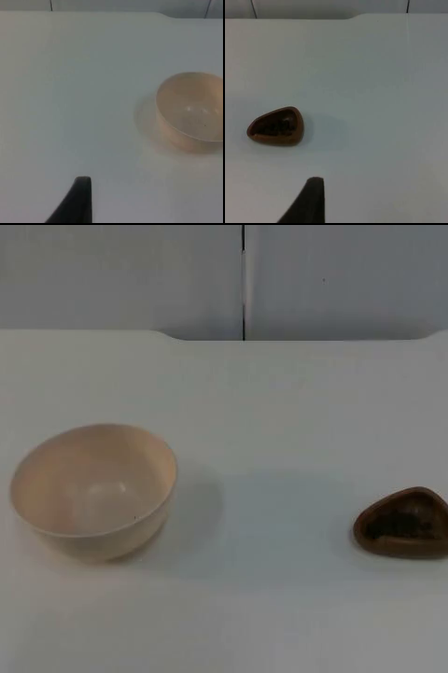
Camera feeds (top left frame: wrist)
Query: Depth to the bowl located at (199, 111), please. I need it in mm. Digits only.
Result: 522
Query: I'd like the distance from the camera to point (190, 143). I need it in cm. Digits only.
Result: 45
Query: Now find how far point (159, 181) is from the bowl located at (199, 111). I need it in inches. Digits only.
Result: 6
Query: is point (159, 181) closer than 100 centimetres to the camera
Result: Yes.
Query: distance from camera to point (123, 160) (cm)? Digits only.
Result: 45
